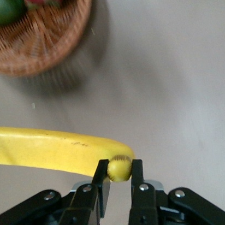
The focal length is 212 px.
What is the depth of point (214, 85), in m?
0.344
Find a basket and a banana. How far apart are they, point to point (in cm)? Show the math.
Basket: pixel (40, 45), depth ≈ 36.8 cm
Banana: pixel (40, 148), depth ≈ 17.7 cm
Difference in the image plane ≈ 15.8 cm
Depth difference = 36.8 − 17.7 = 19.1 cm
Total distance = √(difference in the image plane² + depth difference²) = √(15.8² + 19.1²) = 24.8 cm
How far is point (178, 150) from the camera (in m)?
0.356
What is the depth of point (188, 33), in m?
0.350
